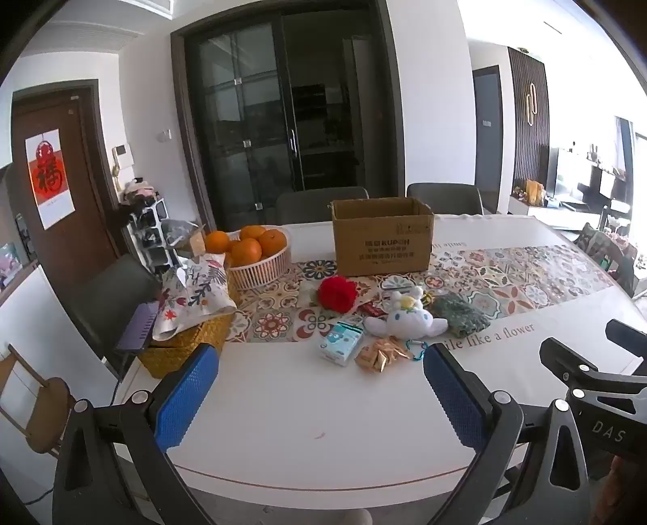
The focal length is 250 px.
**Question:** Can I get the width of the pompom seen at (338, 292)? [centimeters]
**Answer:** 7.5 centimeters

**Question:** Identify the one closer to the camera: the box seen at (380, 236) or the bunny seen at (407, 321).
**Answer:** the bunny

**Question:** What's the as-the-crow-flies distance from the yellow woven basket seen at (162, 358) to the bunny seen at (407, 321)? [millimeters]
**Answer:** 425 millimeters

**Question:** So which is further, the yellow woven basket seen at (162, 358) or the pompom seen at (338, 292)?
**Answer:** the pompom

